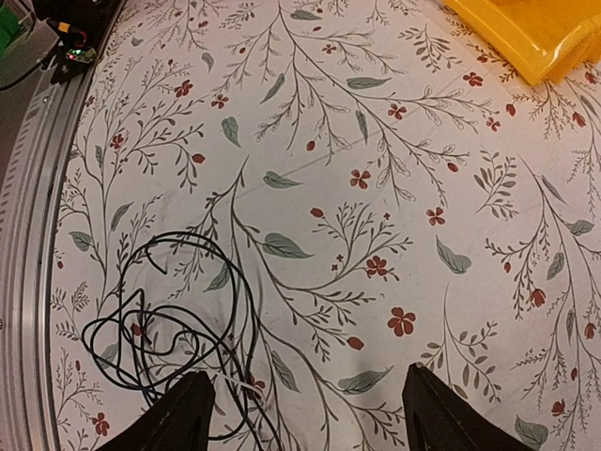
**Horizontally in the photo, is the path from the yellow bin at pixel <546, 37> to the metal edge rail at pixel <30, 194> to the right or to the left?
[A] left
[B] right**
A

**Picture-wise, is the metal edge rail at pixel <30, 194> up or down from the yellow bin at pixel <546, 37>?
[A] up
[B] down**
B

